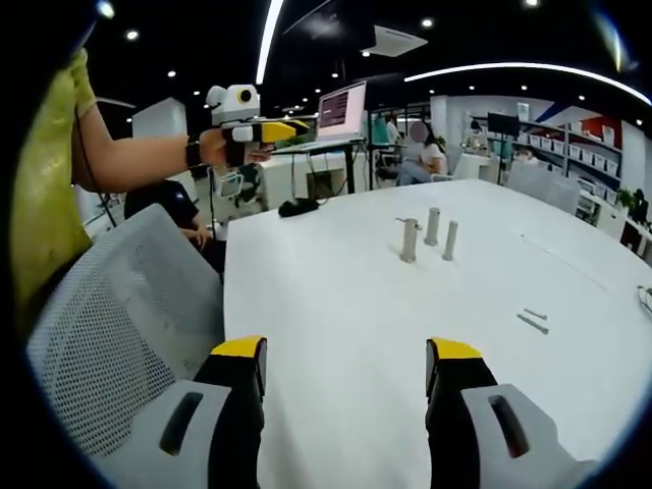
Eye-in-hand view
In camera coordinates, the pins at pixel (429, 237) have a depth of 14.1 in.
From where the picture was taken, pixel (505, 360) is about 5.6 in away.
The depth of pixel (286, 133) minus the depth of pixel (477, 334) comes out to 2.4 in.
